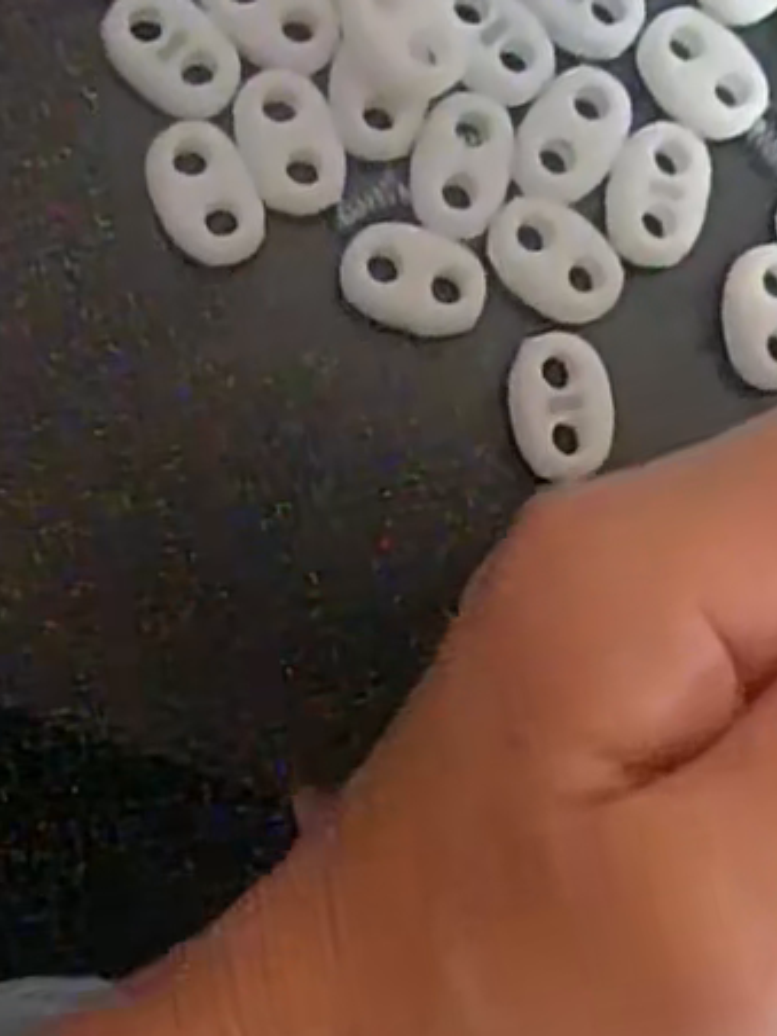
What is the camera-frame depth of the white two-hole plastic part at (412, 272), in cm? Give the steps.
Edges: (338, 280), (486, 280)
Real span across the view ≈ 2.3 cm
Span in pixels = 486 - 338 = 148 px
Focal length ≈ 1390 px
Distance from the camera = focal length * real span / span in pixels = 1390 * 2.3 / 148 = 21.6 cm
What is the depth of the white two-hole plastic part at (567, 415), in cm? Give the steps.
Edges: (560, 331), (560, 482)
Real span across the view ≈ 2.3 cm
Span in pixels = 482 - 331 = 151 px
Distance from the camera = focal length * real span / span in pixels = 1390 * 2.3 / 151 = 21.2 cm
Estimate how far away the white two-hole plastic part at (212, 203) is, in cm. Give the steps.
Edges: (168, 126), (237, 264)
Real span across the view ≈ 2.3 cm
Span in pixels = sqrt((237 - 168)^2 + (264 - 126)^2) = 154 px
Distance from the camera = focal length * real span / span in pixels = 1390 * 2.3 / 154 = 20.8 cm
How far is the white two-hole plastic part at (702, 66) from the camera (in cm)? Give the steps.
Edges: (647, 25), (754, 123)
Real span across the view ≈ 2.3 cm
Span in pixels = sqrt((754 - 647)^2 + (123 - 25)^2) = 145 px
Distance from the camera = focal length * real span / span in pixels = 1390 * 2.3 / 145 = 22.0 cm
